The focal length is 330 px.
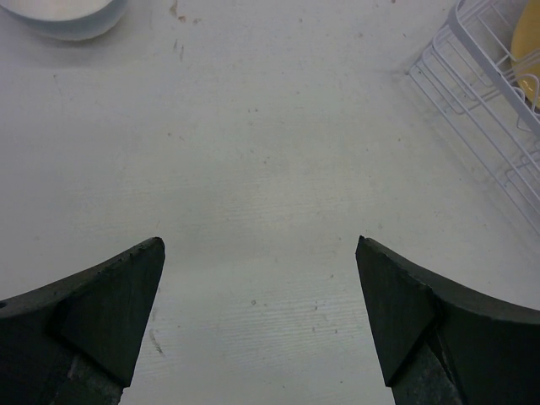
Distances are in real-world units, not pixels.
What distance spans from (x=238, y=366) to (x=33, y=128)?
301 mm

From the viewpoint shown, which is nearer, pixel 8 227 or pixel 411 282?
pixel 411 282

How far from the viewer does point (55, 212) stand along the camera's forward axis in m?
0.304

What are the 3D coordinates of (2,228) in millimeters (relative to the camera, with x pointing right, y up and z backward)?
(-248, -21, -295)

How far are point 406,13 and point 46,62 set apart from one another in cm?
41.3

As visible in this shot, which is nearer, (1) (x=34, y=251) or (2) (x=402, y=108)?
(1) (x=34, y=251)

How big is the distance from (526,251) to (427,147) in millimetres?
176

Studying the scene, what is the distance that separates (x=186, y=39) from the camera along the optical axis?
0.350 metres

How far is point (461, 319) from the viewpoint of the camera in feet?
0.216

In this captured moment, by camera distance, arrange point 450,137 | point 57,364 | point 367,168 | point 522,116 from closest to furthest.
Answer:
point 57,364, point 522,116, point 367,168, point 450,137

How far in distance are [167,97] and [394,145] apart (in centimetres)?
25.6

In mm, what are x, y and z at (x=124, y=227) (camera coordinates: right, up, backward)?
(-145, -21, -314)

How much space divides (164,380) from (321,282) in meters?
0.176

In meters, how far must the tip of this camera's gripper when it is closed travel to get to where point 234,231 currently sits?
0.187

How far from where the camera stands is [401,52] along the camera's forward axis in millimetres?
400

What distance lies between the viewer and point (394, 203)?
37.0cm

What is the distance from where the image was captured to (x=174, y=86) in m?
0.341

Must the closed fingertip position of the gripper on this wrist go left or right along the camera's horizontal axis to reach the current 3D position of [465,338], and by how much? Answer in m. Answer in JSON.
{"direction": "right", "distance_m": 0.046}

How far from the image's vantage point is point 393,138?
381 mm

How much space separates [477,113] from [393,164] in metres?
0.141

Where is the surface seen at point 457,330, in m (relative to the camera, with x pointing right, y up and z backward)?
(0.037, -0.026, -0.067)

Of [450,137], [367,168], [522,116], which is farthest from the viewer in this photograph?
[450,137]

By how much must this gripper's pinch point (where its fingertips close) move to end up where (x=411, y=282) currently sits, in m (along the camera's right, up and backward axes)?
(0.046, 0.003, 0.057)

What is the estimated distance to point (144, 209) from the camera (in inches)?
12.57

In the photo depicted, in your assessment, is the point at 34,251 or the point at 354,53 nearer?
the point at 34,251

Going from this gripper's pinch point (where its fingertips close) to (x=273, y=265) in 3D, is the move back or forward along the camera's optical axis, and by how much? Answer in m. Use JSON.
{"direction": "forward", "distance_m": 0.187}

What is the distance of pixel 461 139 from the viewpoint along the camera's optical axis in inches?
15.70
